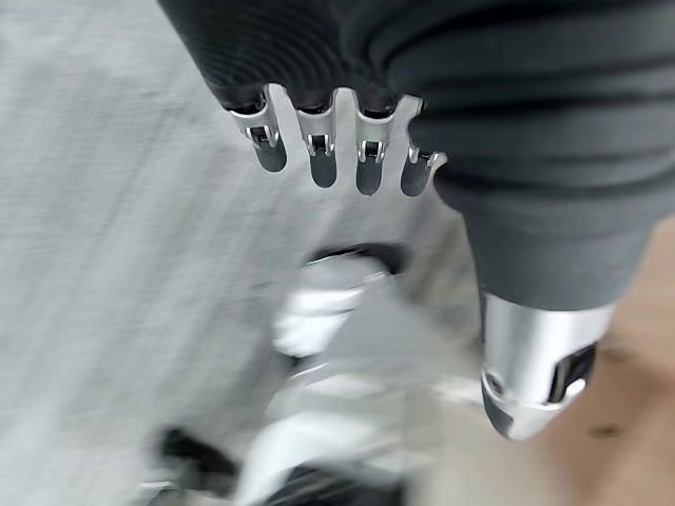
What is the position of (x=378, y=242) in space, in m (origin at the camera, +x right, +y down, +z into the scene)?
(0.061, -0.053, 0.612)

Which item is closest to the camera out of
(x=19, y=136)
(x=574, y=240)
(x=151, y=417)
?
(x=574, y=240)

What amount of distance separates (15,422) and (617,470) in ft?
3.25

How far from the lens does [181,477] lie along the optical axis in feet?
2.08

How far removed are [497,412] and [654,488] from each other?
56.2cm

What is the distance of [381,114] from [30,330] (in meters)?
0.71

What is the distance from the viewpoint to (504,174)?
0.185 ft

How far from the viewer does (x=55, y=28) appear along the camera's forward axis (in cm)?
48.8

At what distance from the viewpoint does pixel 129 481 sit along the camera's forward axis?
62.1 centimetres

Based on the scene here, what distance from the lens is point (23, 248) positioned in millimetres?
533

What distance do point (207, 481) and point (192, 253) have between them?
0.45m

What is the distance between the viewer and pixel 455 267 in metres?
0.64

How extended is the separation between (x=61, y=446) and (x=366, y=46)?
2.702 feet

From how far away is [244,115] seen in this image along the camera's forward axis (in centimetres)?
12.9

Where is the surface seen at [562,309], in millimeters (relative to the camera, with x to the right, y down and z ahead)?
(43, 8, 66)

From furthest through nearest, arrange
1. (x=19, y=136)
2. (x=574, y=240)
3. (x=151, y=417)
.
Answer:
(x=151, y=417), (x=19, y=136), (x=574, y=240)

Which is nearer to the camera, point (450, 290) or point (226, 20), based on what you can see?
point (226, 20)

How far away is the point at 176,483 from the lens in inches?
25.06

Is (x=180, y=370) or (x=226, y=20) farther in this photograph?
(x=180, y=370)

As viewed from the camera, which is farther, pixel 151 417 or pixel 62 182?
pixel 151 417

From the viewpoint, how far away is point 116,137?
0.53 metres

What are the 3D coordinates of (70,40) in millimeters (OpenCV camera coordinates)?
(-417, -350, 494)

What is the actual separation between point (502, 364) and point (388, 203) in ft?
1.77
